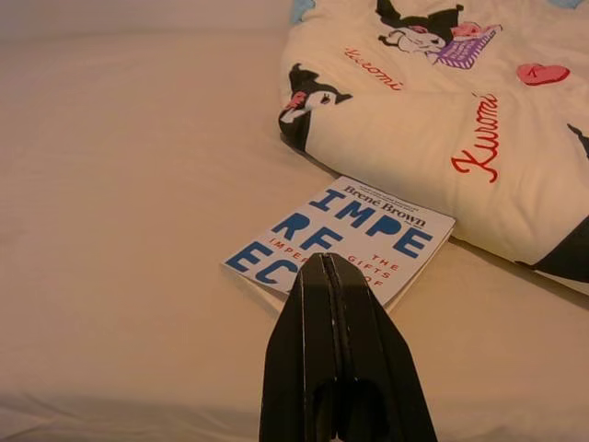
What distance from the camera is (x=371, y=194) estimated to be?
406 mm

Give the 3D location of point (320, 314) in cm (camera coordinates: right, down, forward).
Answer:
(0.5, 2.0, 7.8)

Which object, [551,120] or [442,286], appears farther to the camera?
[551,120]

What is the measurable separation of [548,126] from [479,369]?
0.868ft

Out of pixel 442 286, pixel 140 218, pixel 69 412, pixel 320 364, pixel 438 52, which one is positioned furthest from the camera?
pixel 438 52

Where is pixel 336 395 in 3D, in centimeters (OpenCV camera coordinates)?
(0.7, 3.2, 6.8)

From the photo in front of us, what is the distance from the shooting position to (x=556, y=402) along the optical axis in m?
0.277

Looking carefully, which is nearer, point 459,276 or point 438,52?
point 459,276

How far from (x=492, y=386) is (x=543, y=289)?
11.7cm

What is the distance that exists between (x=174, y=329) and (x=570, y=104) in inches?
19.03

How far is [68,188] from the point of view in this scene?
0.443 m

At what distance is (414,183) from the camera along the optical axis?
378 mm

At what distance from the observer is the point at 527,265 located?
339 millimetres

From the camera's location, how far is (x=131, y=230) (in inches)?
15.06

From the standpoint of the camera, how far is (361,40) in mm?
663

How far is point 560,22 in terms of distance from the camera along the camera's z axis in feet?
2.227

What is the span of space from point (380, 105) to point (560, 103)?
212 millimetres

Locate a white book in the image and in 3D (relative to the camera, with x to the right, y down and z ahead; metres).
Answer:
[345, 238], at (0.047, 0.020, 0.356)
